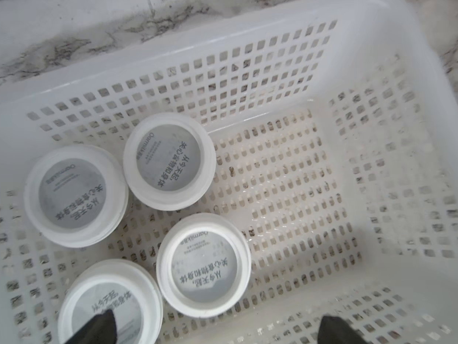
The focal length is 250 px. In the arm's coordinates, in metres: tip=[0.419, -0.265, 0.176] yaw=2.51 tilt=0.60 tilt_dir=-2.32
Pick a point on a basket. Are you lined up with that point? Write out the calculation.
Basket: at (242, 34)
Going straight down, the gripper lands at: (207, 278)
Offset right in the picture ~ 0.024 m
Offset up in the picture ~ 0.162 m
Picture right, in the arm's axes = (cos(yaw), sin(yaw)) = (cos(2.51), sin(2.51)) = (-0.807, 0.590)
Picture up, in the arm's axes = (-sin(yaw), cos(yaw)) = (-0.590, -0.807)
Move = offset right * picture right + offset up * picture up = 0.024 * (-0.807, 0.590) + 0.162 * (-0.590, -0.807) = (-0.115, -0.117) m
Goal = tip + move = (0.419, -0.265) + (-0.115, -0.117) = (0.304, -0.382) m
Distance to move = sqrt((-0.115)**2 + (-0.117)**2) = 0.164 m
Lined up (within 0.02 m)? 0.164 >= 0.02, so no
